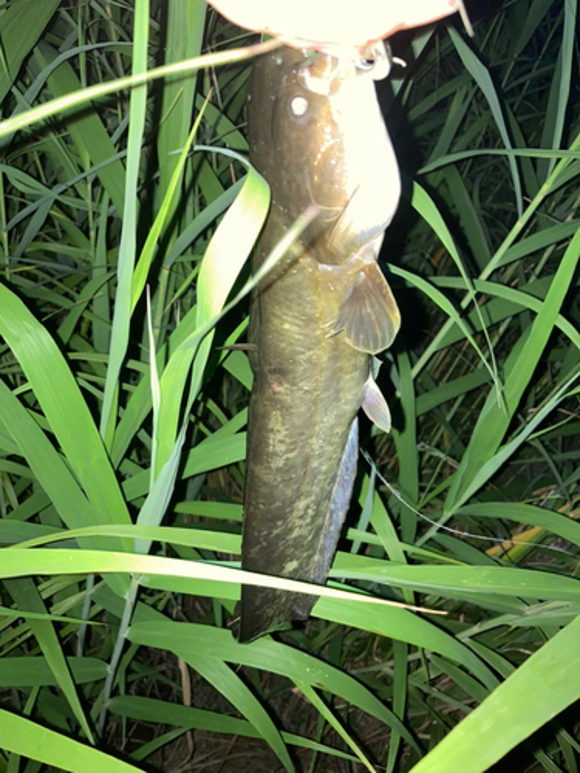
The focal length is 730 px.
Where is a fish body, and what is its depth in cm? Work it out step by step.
Location: (314, 317)
Edge pixels: (286, 623), (333, 57)
Apparent span = √((333 - 286)² + (623 - 57)²) = 568 px
Real span ≈ 46.0 cm
Distance from the camera = focal length × real span / apparent span = 730 × 46.0 / 568 = 59.1 cm
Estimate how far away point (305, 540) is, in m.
0.74
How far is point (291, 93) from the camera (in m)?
0.53
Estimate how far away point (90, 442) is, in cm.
70.2
